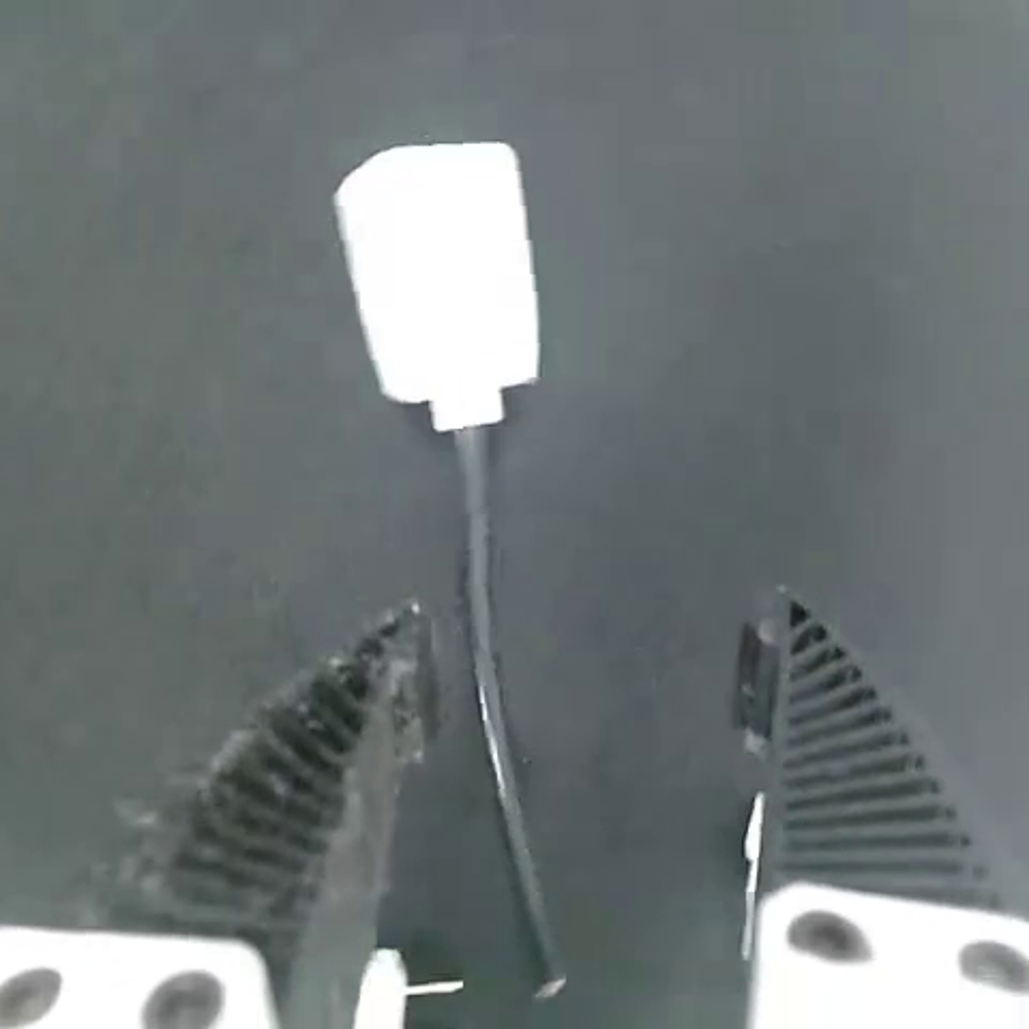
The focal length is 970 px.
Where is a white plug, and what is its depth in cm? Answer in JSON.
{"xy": [434, 215], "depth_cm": 20.1}
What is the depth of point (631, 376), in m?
0.23
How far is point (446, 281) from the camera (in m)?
0.20
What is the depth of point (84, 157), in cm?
18.0
